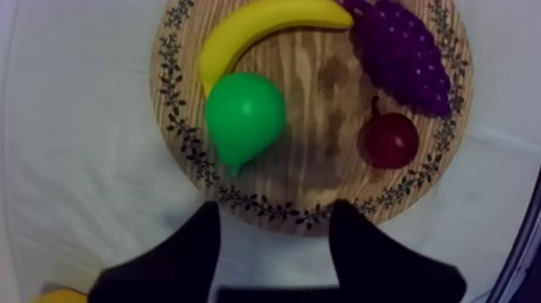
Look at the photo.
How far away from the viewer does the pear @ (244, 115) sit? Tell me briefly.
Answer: The pear @ (244, 115) sits about 24.2 centimeters away.
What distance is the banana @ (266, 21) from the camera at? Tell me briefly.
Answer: 25.4 centimeters.
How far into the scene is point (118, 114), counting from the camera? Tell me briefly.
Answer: It's roughly 30.9 centimeters from the lens.
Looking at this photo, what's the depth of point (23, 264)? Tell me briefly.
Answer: The depth is 36.5 centimeters.
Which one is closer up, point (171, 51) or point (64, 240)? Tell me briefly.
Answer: Point (171, 51) is nearer the lens.
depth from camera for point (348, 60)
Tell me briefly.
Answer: It's roughly 28.6 centimeters from the lens.
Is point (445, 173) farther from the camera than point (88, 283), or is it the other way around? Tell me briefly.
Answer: It would be point (88, 283).
